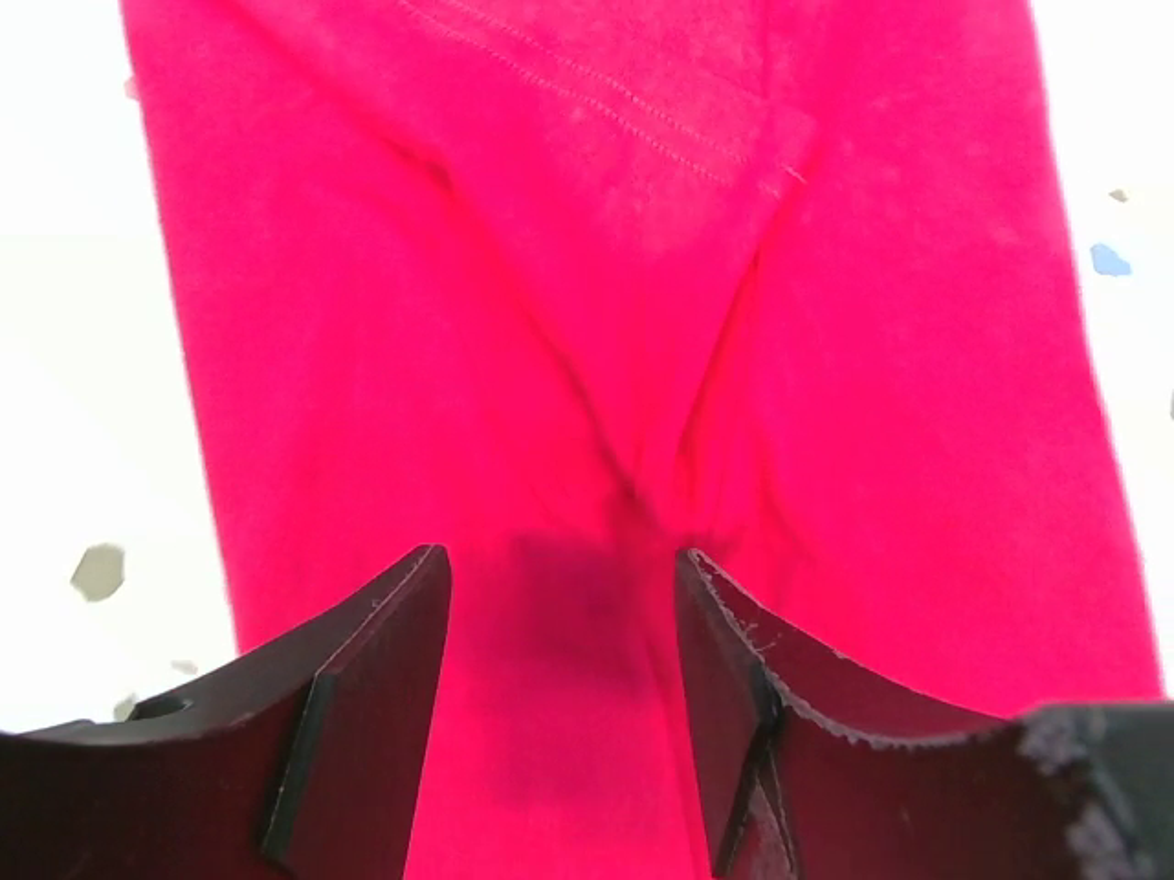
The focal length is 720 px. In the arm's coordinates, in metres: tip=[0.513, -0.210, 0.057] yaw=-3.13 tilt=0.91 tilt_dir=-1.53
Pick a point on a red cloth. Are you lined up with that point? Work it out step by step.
Red cloth: pixel (569, 292)
Spot straight below the gripper: (568, 550)
Error right in the image ≈ 0.000 m
Error up in the image ≈ 0.066 m
Image right, in the arm's axes = (cos(yaw), sin(yaw)) = (cos(-3.13), sin(-3.13)) = (-1.000, -0.012)
Image up, in the arm's axes = (-sin(yaw), cos(yaw)) = (0.012, -1.000)
Move = error right * image right + error up * image up = 0.000 * (-1.000, -0.012) + 0.066 * (0.012, -1.000) = (0.001, -0.066) m
Target = tip + move = (0.513, -0.210) + (0.001, -0.066) = (0.514, -0.276) m
Distance to move = sqrt(0.001^2 + (-0.066)^2) = 0.066 m
Lined up (within 0.02 m)? 0.066 >= 0.02, so no
